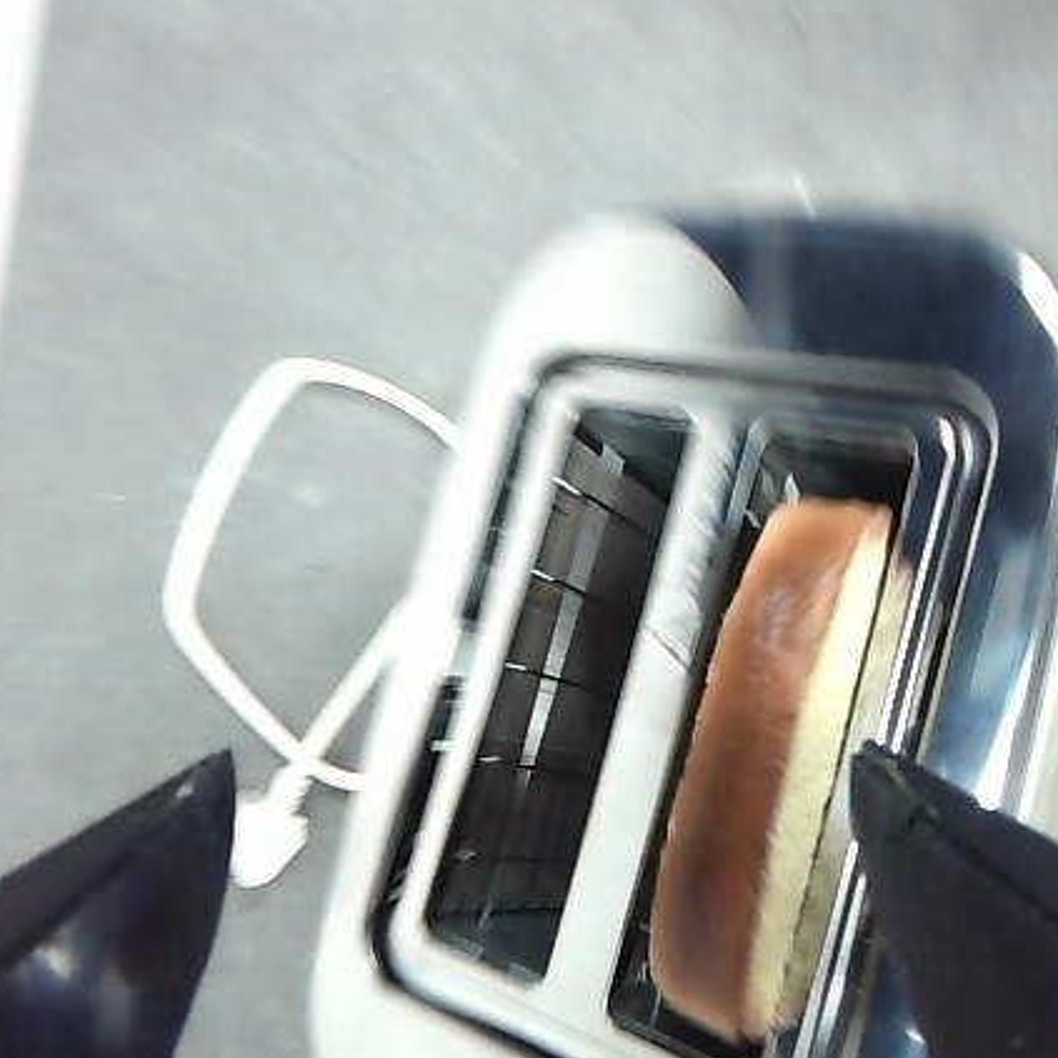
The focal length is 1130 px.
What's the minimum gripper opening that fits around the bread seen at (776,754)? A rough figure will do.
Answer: About 3 cm
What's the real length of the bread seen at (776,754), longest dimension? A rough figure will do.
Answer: About 11 cm
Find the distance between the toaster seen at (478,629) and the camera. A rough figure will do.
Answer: About 29 cm
